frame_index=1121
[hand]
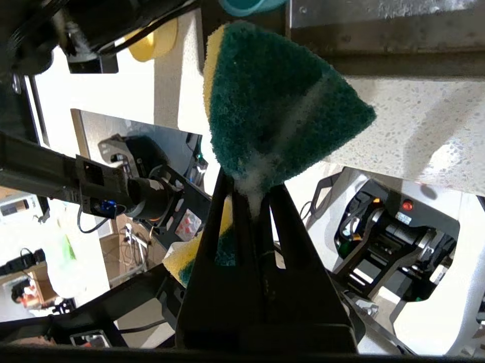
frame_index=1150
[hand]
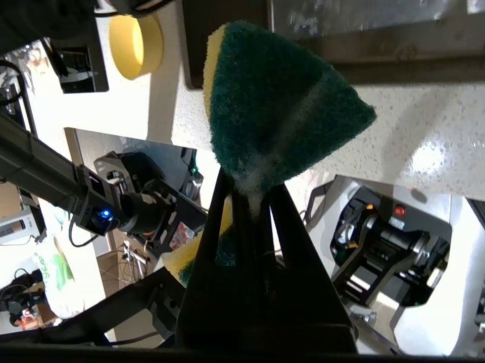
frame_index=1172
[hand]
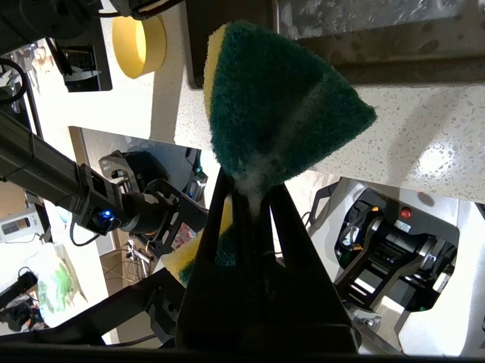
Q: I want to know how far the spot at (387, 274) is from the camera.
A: 979 mm
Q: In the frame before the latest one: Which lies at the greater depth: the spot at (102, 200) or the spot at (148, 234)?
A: the spot at (148, 234)
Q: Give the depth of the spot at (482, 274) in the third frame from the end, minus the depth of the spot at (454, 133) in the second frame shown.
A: 600 mm
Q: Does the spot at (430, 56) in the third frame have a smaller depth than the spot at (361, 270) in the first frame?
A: yep
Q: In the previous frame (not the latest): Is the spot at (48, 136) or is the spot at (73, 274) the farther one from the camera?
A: the spot at (73, 274)
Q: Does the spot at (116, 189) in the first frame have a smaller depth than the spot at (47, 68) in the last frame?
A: yep
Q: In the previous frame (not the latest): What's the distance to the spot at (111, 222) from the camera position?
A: 586 mm
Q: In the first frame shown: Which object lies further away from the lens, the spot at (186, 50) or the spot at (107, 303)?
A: the spot at (186, 50)
